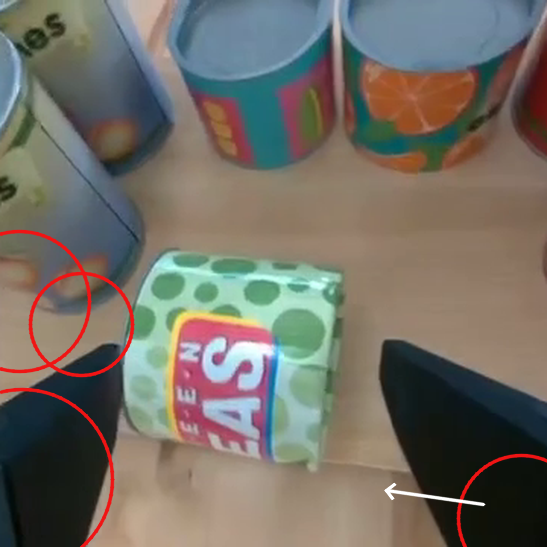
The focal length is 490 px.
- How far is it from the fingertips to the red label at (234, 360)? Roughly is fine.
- 0.03 m
